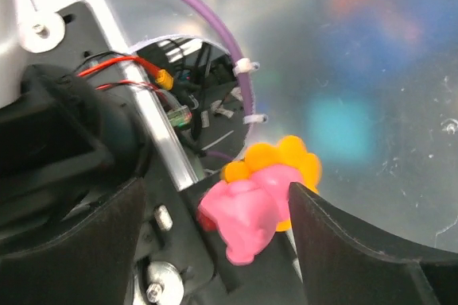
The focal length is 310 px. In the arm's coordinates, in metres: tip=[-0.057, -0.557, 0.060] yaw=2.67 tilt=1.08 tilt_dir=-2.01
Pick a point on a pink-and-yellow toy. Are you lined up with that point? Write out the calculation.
Pink-and-yellow toy: at (246, 206)
Spot straight below the gripper: (214, 190)
Error right in the image ~ 0.015 m
Error up in the image ~ -0.008 m
Image right, in the arm's axes = (cos(yaw), sin(yaw)) = (cos(2.67), sin(2.67)) = (-0.891, 0.454)
Image up, in the arm's axes = (-sin(yaw), cos(yaw)) = (-0.454, -0.891)
Move = error right * image right + error up * image up = 0.015 * (-0.891, 0.454) + (-0.008) * (-0.454, -0.891) = (-0.010, 0.014) m
Goal = tip + move = (-0.057, -0.557) + (-0.010, 0.014) = (-0.067, -0.543) m
Distance to move = sqrt((-0.010)**2 + 0.014**2) = 0.017 m
Lined up (within 0.02 m)? 0.017 < 0.02, so yes
